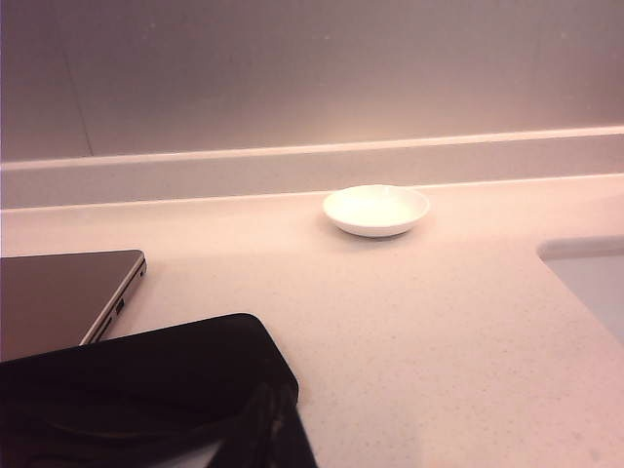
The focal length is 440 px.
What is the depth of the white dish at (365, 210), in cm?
41.9
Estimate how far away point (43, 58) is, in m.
0.463
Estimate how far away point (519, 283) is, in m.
0.334
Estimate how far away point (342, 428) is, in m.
0.225
